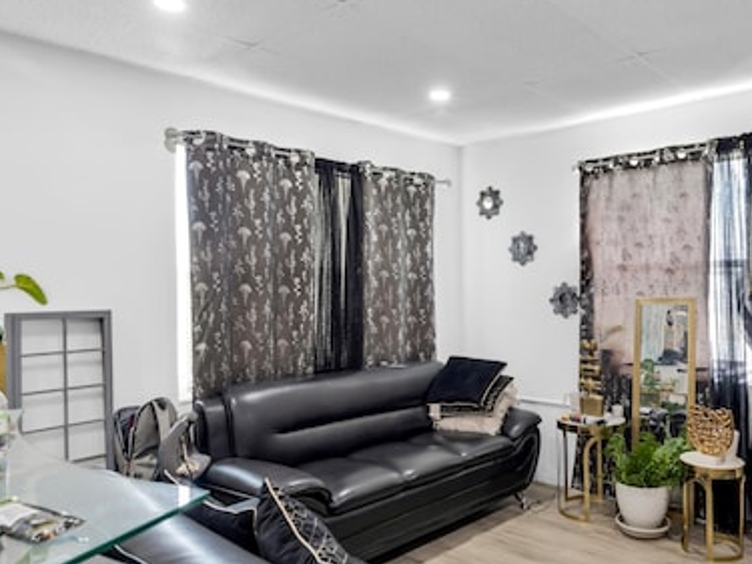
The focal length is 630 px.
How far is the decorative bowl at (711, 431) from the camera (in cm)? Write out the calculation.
Edges: (712, 407), (712, 457)
Actual span: about 27.7 cm
Span in pixels = 457 - 407 = 50 px
Distance from the camera = focal length * actual span / span in pixels = 630 * 27.7 / 50 = 349.0 cm
